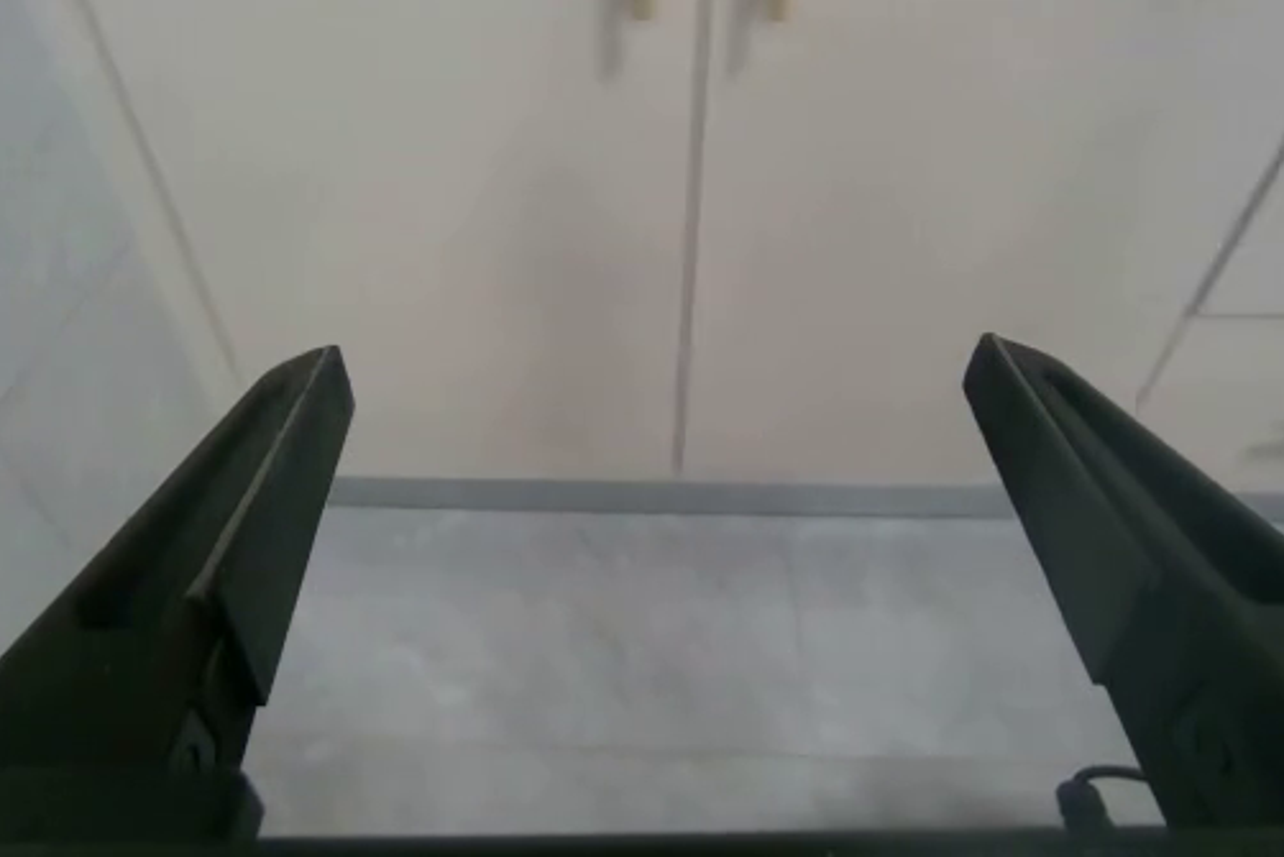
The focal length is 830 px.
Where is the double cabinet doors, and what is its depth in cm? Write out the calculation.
Location: (679, 167)
Endpoints: (177, 209), (1241, 209)
Apparent size = 1241 - 177 = 1064 px
Physical size ≈ 76.8 cm
Distance from the camera = focal length * physical size / apparent size = 830 * 76.8 / 1064 = 59.9 cm
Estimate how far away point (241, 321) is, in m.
0.683
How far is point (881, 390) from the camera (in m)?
0.703
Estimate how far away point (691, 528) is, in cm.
89.0
